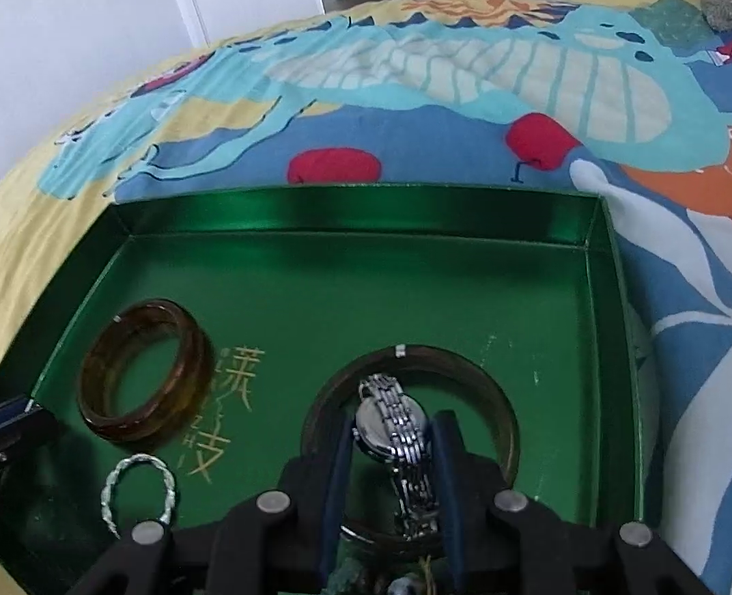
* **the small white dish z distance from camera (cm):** No small white dish in this image.
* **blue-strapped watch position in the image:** Not in the image.
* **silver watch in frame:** 1.
